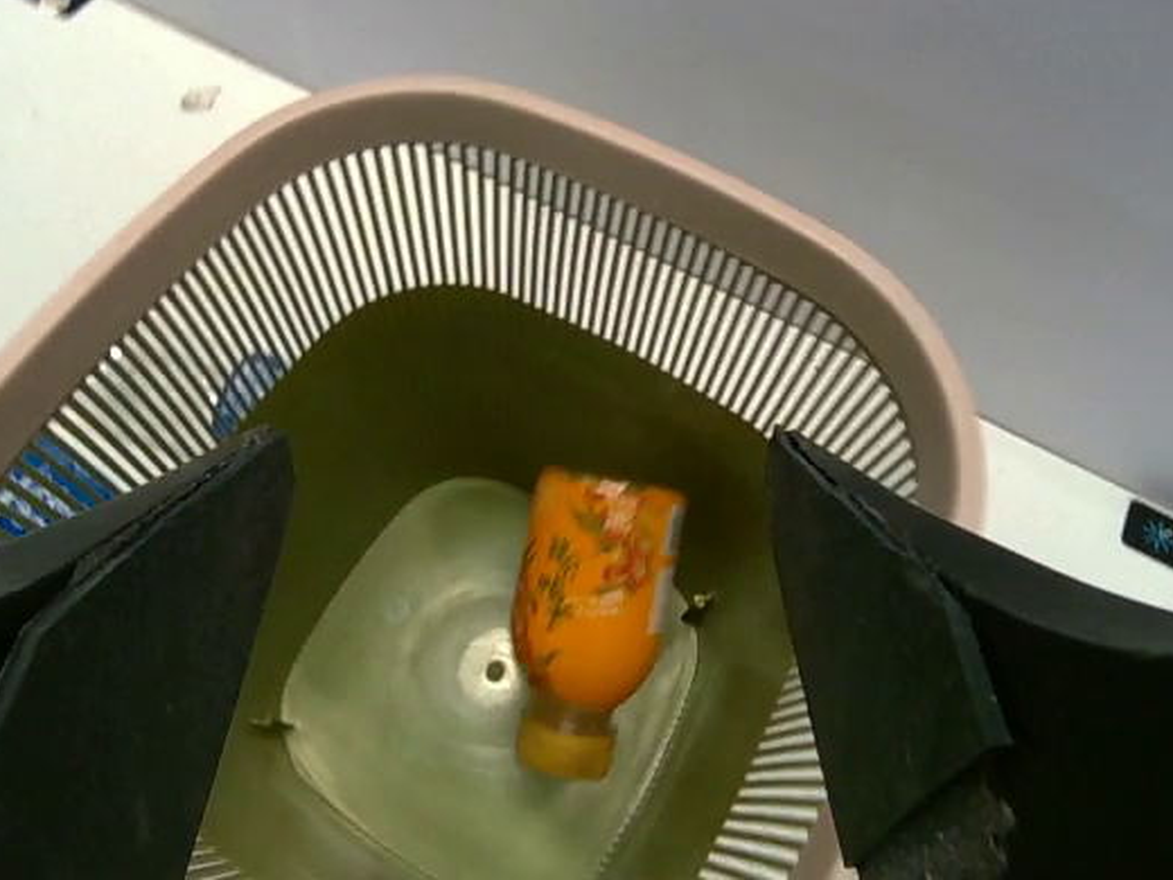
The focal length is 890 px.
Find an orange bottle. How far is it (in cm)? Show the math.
Pixel: (596, 574)
Edge pixels: (560, 777), (614, 482)
Size in pixels = sqrt((614 - 560)**2 + (777 - 482)**2) = 300 px
Real size ~ 13.0 cm
Depth = focal length * real size / size in pixels = 890 * 13.0 / 300 = 38.6 cm
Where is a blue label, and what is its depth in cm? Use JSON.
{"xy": [1158, 535], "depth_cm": 53.9}
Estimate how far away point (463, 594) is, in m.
0.496
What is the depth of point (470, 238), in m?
0.344
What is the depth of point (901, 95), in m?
0.427
